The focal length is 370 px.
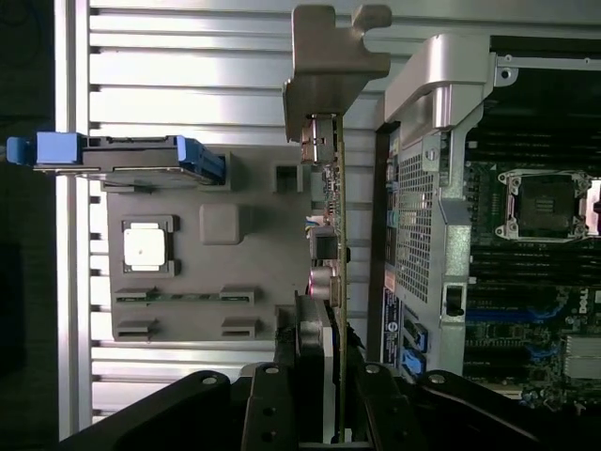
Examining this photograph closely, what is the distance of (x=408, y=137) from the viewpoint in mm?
331

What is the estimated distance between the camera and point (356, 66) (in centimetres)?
9.8

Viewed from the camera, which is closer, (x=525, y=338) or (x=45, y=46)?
(x=525, y=338)

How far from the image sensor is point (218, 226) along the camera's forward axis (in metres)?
0.256

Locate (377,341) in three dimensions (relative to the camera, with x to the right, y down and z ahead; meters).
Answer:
(0.083, 0.119, 0.392)

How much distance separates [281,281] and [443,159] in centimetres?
21.8

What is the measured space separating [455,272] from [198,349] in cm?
29.4

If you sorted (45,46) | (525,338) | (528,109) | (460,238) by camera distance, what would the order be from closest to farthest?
(460,238) < (528,109) < (525,338) < (45,46)

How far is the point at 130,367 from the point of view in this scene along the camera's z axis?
41.2 cm

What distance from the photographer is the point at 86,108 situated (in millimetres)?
395

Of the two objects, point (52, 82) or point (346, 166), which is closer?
point (346, 166)

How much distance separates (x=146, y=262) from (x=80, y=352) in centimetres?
13.7

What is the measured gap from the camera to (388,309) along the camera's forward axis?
390 mm

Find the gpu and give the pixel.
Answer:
(329,197)

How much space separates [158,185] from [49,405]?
136.9 centimetres

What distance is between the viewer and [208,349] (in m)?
0.410

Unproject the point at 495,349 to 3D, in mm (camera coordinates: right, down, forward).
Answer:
(209, 127, 391)

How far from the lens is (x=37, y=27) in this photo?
1.239 m
